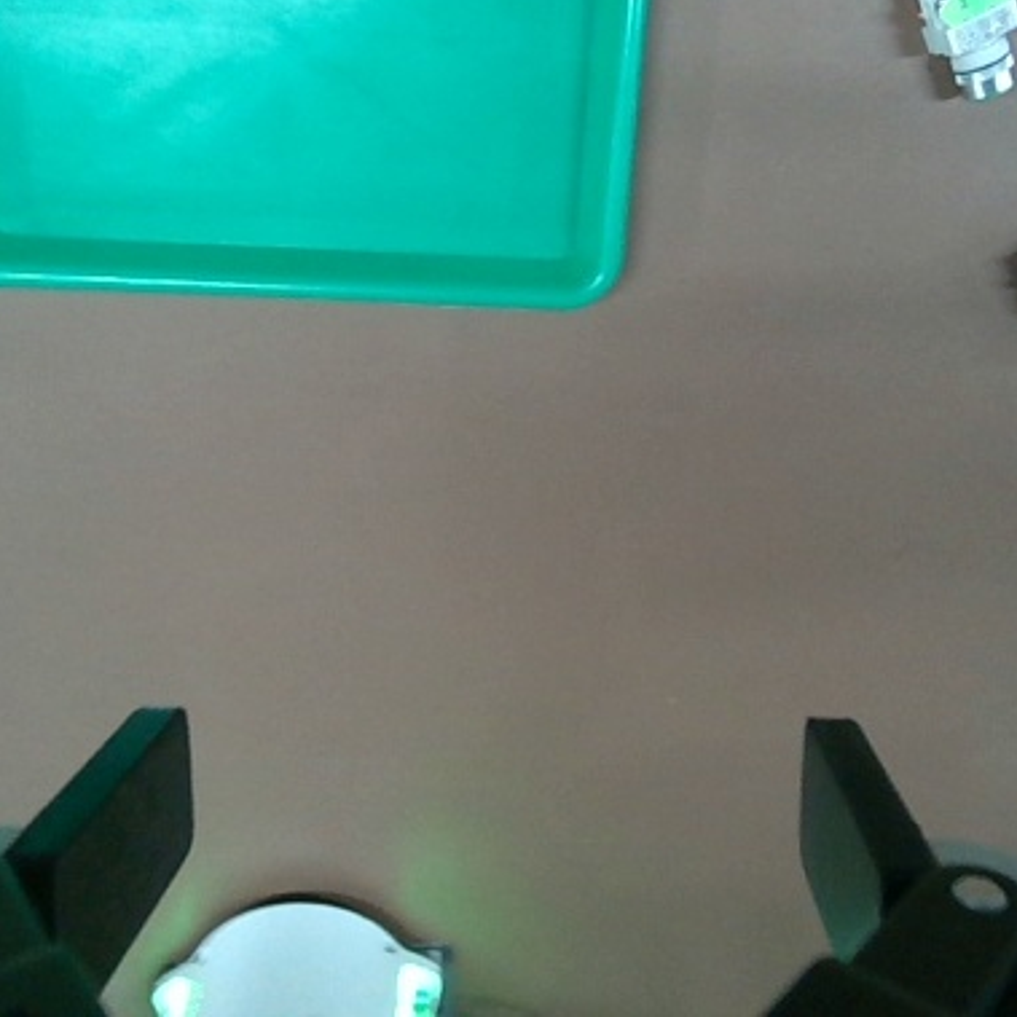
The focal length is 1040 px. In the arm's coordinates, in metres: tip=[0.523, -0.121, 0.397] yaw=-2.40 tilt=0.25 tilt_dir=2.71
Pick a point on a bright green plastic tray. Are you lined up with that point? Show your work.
Bright green plastic tray: at (261, 25)
Going straight down, the gripper lands at: (465, 269)
Error right in the image: about -0.090 m
Error up in the image: about 0.122 m
Image right, in the arm's axes = (cos(yaw), sin(yaw)) = (cos(-2.40), sin(-2.40)) = (-0.737, -0.675)
Image up, in the arm's axes = (-sin(yaw), cos(yaw)) = (0.675, -0.737)
Move = error right * image right + error up * image up = -0.090 * (-0.737, -0.675) + 0.122 * (0.675, -0.737) = (0.149, -0.029) m
Goal = tip + move = (0.523, -0.121) + (0.149, -0.029) = (0.672, -0.150) m
Length of the move = sqrt(0.149^2 + (-0.029)^2) = 0.152 m
Lined up (within 0.02 m)? 0.152 >= 0.02, so no
